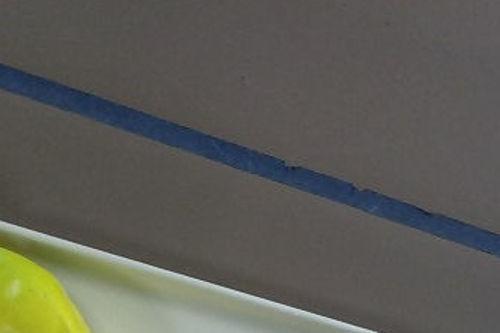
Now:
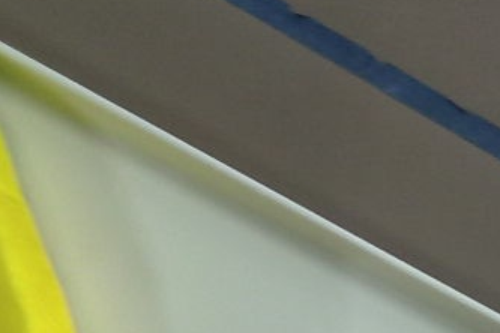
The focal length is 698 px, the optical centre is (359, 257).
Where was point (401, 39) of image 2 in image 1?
[370, 168]
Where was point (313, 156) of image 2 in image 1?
[322, 273]
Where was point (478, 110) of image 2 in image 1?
[438, 210]
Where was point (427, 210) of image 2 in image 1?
[416, 296]
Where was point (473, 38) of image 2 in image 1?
[424, 156]
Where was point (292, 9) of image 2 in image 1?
[282, 163]
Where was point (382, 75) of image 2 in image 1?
[361, 199]
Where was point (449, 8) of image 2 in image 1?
[401, 137]
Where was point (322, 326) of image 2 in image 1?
out of view
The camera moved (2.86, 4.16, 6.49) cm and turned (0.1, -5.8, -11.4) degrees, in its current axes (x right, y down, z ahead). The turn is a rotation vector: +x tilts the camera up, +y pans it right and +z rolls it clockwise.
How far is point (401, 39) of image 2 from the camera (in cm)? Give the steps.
Match in image 1: (370, 168)
Lens distortion: small
Without the rotation = (370, 168) rotated by (-0.1, 5.8, 11.4) degrees = (458, 180)
Shift in y = 180 − 39 = 141 px
Pixels from centre = 180 − 257 = -77 px
Depth = (focal length × move down − pixels from centre × move ahead) / shift = (698 × 4.16 − (-77) × 6.49) / 141 = (2903.68 − (-499.73)) / 141 = 3403.41 / 141 = 24.1 cm
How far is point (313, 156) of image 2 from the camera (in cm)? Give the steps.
Match in image 1: (322, 273)
Lens distortion: small
Without the rotation = (322, 273) rotated by (-0.1, 5.8, 11.4) degrees = (390, 274)
Shift in y = 274 − 156 = 118 px
Pixels from centre = 274 − 257 = 17 px
Depth = (focal length × move down − pixels from centre × move ahead) / shift = (698 × 4.16 − 17 × 6.49) / 118 = (2903.68 − 110.33) / 118 = 2793.35 / 118 = 23.7 cm
